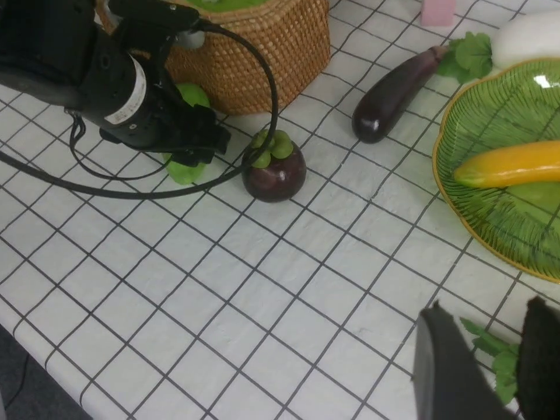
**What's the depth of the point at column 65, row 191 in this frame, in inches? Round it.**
Around 22 in.

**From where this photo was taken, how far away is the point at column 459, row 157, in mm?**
Around 515 mm.

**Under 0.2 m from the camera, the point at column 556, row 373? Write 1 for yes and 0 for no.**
1

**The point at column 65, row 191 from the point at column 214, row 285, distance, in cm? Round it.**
Around 20 cm.

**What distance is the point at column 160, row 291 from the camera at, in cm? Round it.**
Around 48 cm.

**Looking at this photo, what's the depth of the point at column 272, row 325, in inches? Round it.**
Around 18 in.

